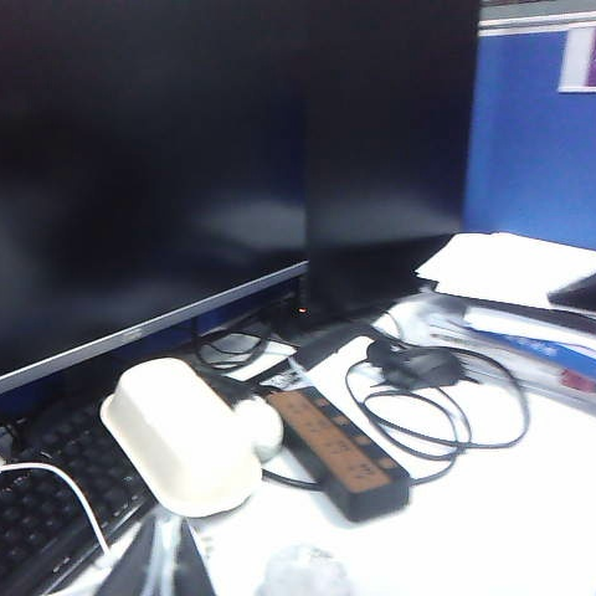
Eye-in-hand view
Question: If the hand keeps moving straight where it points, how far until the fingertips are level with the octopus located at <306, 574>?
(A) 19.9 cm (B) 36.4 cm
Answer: A

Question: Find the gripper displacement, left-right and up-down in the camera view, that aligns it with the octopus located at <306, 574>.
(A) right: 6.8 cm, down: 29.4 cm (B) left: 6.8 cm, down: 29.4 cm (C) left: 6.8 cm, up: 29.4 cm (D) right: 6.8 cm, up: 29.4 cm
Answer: A

